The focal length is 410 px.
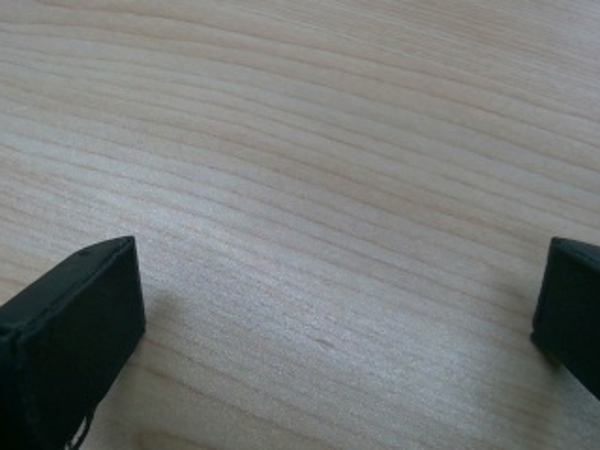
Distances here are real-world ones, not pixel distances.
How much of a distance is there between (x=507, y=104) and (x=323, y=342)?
0.307ft

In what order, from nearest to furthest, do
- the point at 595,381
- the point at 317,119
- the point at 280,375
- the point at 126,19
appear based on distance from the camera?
1. the point at 595,381
2. the point at 280,375
3. the point at 317,119
4. the point at 126,19

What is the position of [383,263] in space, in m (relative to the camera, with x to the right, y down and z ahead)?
(0.021, 0.010, 0.103)

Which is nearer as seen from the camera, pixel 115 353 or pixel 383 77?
pixel 115 353

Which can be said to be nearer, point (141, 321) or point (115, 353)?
point (115, 353)

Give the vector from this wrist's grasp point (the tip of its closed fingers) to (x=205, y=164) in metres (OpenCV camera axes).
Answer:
(-0.036, -0.024, 0.005)

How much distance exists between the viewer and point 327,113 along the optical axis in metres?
0.125

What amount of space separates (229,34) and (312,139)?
0.177 feet

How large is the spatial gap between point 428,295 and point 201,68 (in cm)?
10.0

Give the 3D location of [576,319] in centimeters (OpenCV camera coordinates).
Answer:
(5.0, 1.7, 7.4)

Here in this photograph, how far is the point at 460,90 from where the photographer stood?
0.129m

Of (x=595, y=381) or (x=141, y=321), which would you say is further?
(x=141, y=321)

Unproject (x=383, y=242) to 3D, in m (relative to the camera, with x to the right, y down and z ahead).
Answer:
(0.022, 0.005, 0.106)

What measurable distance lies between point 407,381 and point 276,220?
5.1cm

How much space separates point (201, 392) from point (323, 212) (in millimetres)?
53

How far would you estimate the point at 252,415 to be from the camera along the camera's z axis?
88 mm

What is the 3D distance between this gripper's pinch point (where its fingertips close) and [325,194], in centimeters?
1.5

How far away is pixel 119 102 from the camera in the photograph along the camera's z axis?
12.8 centimetres

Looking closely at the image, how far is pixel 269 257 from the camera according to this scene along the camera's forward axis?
104 millimetres

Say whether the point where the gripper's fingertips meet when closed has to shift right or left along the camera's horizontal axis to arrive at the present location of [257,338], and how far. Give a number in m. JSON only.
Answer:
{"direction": "left", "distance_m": 0.019}

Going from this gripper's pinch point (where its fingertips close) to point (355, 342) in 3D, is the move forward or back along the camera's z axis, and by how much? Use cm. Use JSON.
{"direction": "back", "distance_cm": 1.7}

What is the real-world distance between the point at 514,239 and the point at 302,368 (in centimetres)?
6.4

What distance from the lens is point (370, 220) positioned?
0.109 metres

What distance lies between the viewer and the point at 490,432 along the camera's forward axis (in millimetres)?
86

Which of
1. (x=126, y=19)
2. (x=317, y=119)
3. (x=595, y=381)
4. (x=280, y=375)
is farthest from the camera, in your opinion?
(x=126, y=19)

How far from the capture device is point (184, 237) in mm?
107

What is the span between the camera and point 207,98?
0.128m
